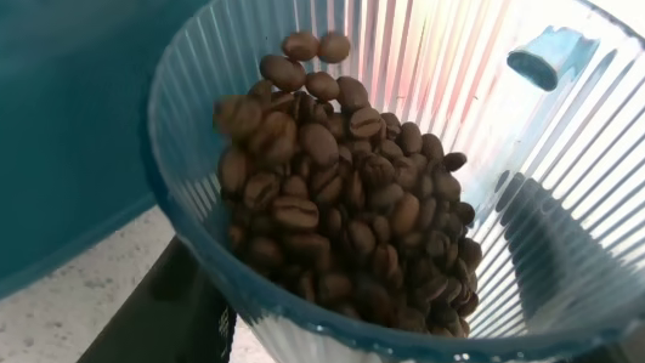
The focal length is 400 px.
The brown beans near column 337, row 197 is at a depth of 11.3 centimeters.
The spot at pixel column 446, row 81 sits 13.4 centimeters from the camera.
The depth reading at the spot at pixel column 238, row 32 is 11.2 centimeters.
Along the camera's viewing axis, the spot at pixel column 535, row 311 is 10.3 centimeters out.
